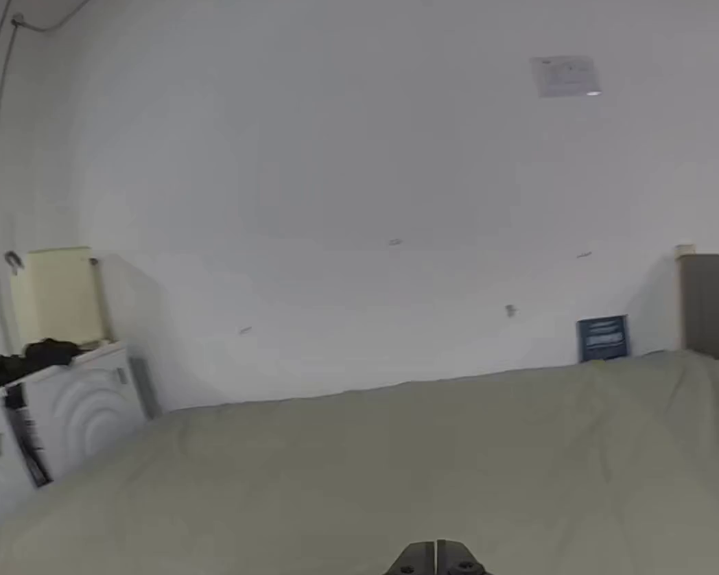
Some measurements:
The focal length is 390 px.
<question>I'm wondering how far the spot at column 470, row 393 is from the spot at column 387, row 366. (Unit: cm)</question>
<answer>40 centimeters</answer>
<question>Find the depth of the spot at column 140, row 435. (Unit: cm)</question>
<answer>124 centimeters</answer>
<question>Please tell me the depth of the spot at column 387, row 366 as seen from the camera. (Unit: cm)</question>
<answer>136 centimeters</answer>
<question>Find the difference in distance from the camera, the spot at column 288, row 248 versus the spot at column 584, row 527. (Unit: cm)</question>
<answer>109 centimeters</answer>
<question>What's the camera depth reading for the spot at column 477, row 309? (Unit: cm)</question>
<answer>126 centimeters</answer>
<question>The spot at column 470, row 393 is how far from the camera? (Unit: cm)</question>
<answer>102 centimeters</answer>
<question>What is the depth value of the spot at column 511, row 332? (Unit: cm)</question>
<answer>123 centimeters</answer>
